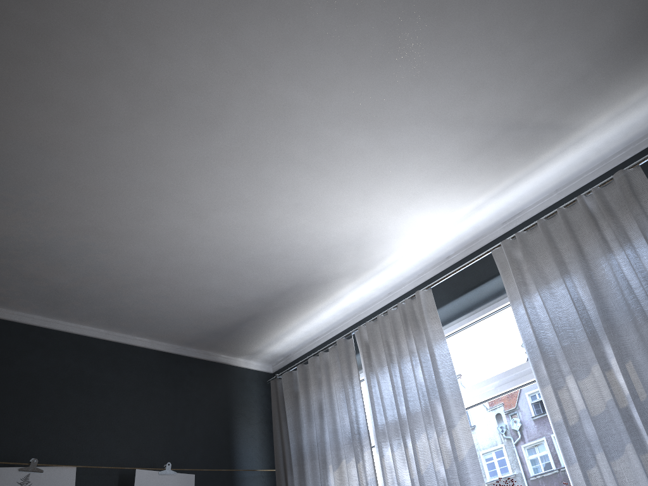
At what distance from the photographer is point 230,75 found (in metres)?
2.21

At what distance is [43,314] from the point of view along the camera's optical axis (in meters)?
3.52

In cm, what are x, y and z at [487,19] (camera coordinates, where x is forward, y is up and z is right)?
(214, 89, 62)

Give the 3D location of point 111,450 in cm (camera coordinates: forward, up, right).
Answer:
(345, -122, -131)

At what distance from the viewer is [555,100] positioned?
2.54 meters

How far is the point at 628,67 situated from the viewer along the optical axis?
243 centimetres

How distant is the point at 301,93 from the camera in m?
2.33

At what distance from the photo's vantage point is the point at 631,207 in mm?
2555

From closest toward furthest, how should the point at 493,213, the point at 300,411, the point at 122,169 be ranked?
the point at 122,169 → the point at 493,213 → the point at 300,411

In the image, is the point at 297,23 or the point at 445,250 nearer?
the point at 297,23

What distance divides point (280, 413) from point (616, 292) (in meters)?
2.46

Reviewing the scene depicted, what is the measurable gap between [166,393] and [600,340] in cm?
277

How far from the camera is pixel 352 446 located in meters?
3.52

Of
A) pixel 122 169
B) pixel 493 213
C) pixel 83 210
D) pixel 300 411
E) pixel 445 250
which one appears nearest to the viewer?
pixel 122 169

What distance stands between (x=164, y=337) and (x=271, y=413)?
1.07m

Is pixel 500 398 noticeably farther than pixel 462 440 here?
Yes

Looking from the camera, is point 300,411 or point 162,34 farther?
point 300,411

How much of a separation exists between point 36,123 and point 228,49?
863 millimetres

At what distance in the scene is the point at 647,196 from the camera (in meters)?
2.55

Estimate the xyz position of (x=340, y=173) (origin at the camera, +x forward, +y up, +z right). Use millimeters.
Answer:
(2769, 386, 83)

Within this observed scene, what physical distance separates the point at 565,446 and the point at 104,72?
2484mm

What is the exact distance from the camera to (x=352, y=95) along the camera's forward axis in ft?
7.77

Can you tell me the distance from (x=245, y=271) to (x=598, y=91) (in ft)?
6.88
